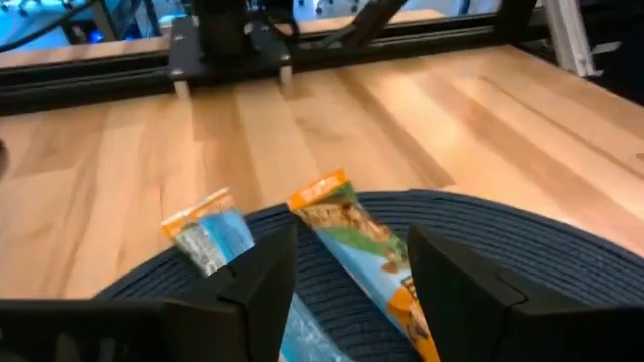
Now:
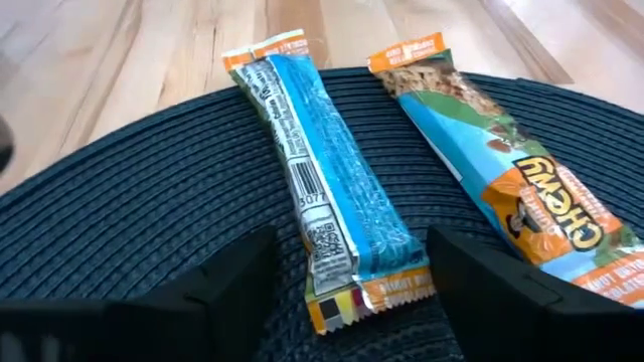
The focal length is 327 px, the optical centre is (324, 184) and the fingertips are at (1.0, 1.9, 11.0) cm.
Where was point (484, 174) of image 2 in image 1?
[384, 293]
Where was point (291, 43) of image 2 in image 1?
[220, 201]
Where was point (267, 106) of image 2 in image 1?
[209, 267]
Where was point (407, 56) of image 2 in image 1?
[317, 193]
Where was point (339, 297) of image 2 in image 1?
out of view
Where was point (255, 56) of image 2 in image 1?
[190, 220]
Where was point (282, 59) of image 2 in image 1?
[213, 221]
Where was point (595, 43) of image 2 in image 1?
[469, 146]
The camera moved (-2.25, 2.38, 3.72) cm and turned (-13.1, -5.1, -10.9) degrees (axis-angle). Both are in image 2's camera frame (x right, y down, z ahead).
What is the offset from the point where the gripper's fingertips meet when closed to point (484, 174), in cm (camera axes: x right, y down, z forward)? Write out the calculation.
Same point in image 1: (384, 293)
Lens distortion: small
With the camera's turn undone = (384, 293) rotated by (13.1, 5.1, 10.9) degrees = (396, 228)
Shift in x = 396 - 484 = -88 px
Pixels from centre = 396 - 324 = 72 px
Depth = (focal length * move right - pixels from centre * move ahead) / shift = (327 * (-2.25) - 72 * 3.72) / (-88) = (-735.75 - 267.84) / (-88) = -1003.59 / (-88) = 11.4 cm
Right of the camera = (x - centre x) * depth / focal length = (484 - 324) * 11.4 / 327 = 5.6 cm
Down from the camera = (y - centre y) * depth / focal length = (174 - 184) * 11.4 / 327 = -0.3 cm
Offset = (right, down, depth) - fingertips = (5.6, -0.3, 11.4) - (1.0, 1.9, 11.0) = (4.6, -2.2, 0.4) cm
If I closed now, would that point be between the fingertips? no
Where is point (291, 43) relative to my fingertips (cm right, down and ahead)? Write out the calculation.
Same point in image 1: (220, 201)
Lens distortion: small
With the camera's turn undone = (220, 201) rotated by (13.1, 5.1, 10.9) degrees = (255, 109)
Shift in y = 109 - 43 = 66 px
Pixels from centre = 109 - 184 = -75 px
Depth = (focal length * move down - pixels from centre * move ahead) / shift = (327 * 2.38 - (-75) * 3.72) / 66 = (778.26 - (-279)) / 66 = 1057.26 / 66 = 16.0 cm
Right of the camera = (x - centre x) * depth / focal length = (291 - 324) * 16.0 / 327 = -1.6 cm
Down from the camera = (y - centre y) * depth / focal length = (43 - 184) * 16.0 / 327 = -6.9 cm
Offset = (right, down, depth) - fingertips = (-1.6, -6.9, 16.0) - (1.0, 1.9, 11.0) = (-2.6, -8.8, 5.0) cm
If I closed now, would that point be between the fingertips? no
